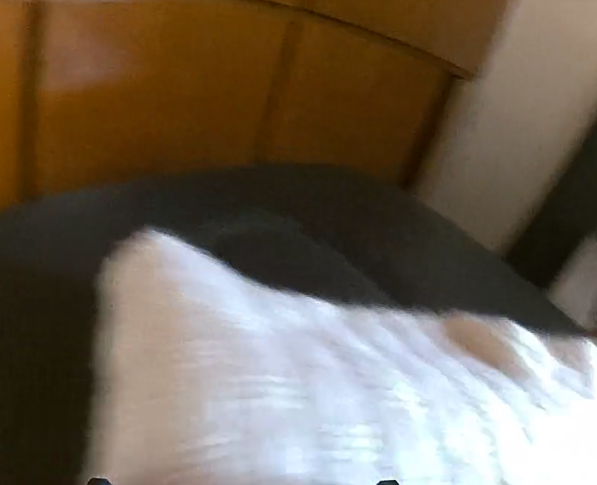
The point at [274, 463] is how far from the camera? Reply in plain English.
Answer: From the look of it, the point at [274, 463] is 0.116 meters from the camera.
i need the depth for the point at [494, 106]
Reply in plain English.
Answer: From the lens, the point at [494, 106] is about 1.158 meters away.
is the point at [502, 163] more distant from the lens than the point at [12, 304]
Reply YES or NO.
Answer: YES.
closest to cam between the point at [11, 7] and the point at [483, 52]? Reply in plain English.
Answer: Weighing the point at [11, 7] against the point at [483, 52] for camera distance, the nearer is the point at [11, 7].
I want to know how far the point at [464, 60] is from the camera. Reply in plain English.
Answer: The point at [464, 60] lies at roughly 1.020 meters from the camera.
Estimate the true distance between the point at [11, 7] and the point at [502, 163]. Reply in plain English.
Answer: Taking depth into account, the point at [11, 7] and the point at [502, 163] are 1.158 meters apart.
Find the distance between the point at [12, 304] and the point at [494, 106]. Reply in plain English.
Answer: Taking depth into account, the point at [12, 304] and the point at [494, 106] are 1.246 meters apart.
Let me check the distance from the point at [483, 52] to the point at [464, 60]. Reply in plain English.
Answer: The vector from the point at [483, 52] to the point at [464, 60] has a length of 0.099 meters.
